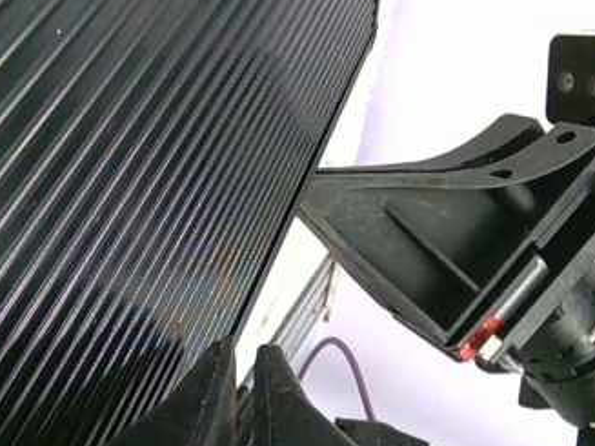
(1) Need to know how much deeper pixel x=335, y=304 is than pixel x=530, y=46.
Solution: 15.8 centimetres
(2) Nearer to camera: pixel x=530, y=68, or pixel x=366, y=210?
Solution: pixel x=366, y=210
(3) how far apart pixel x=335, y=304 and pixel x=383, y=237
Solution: 60.8 centimetres
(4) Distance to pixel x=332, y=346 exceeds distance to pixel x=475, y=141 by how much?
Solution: 56.7 centimetres
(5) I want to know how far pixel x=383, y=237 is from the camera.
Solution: 26.6 centimetres
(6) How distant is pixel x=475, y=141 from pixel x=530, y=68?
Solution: 44.2 centimetres
